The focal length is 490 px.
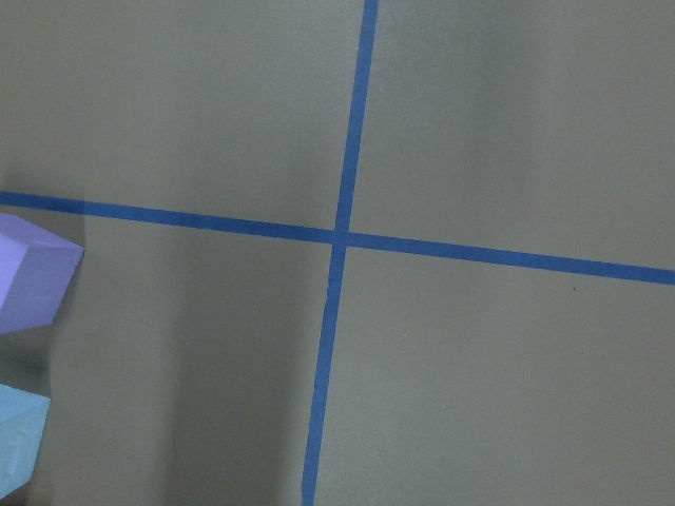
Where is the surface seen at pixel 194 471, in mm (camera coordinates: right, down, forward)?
(-101, 156, 344)

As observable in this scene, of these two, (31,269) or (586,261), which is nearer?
(31,269)

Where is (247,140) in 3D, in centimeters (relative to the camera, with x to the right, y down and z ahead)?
(-6.4, -7.9, 34.6)

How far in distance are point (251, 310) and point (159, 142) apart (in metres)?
0.137

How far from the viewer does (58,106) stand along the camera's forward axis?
0.353 meters

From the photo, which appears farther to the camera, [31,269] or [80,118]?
[80,118]

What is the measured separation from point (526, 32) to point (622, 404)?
0.265 metres

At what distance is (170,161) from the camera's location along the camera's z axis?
348mm

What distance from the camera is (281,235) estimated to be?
0.344m

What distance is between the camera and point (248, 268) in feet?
1.131

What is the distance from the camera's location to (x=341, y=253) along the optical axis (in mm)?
342

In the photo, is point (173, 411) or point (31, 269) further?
point (173, 411)

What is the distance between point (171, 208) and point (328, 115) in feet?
0.426

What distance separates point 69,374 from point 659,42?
477 mm

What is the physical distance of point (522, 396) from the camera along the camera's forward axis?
1.099 feet

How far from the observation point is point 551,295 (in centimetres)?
33.5

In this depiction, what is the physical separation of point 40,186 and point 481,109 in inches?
12.60

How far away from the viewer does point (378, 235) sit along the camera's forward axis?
341 millimetres

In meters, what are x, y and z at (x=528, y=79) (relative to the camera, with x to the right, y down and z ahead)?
(0.133, -0.119, 0.337)

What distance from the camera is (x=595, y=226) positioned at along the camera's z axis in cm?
33.4

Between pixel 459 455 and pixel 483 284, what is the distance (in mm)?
120
